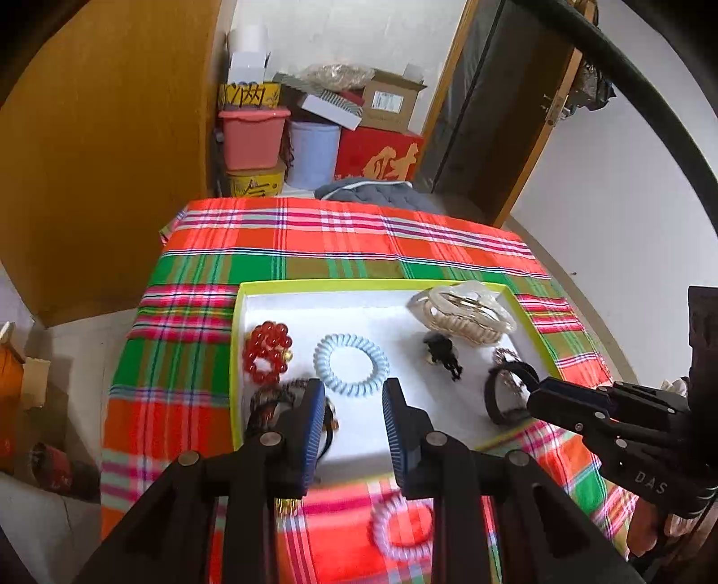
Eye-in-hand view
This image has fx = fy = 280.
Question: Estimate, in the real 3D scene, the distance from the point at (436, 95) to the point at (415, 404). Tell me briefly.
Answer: The direct distance between the point at (436, 95) and the point at (415, 404) works out to 137.8cm.

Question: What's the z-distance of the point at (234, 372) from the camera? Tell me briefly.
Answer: The camera is separated from the point at (234, 372) by 15.7cm.

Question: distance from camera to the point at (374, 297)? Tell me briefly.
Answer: The point at (374, 297) is at a depth of 24.7cm.

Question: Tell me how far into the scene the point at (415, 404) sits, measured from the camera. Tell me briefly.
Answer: The range from the camera to the point at (415, 404) is 20.0cm.

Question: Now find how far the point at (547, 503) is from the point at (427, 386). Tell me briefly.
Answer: The point at (427, 386) and the point at (547, 503) sit about 16.6cm from each other.

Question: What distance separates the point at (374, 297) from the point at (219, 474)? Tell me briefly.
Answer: The real-world distance between the point at (374, 297) and the point at (219, 474) is approximately 20.1cm.

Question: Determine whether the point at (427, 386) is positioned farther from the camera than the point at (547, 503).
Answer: yes

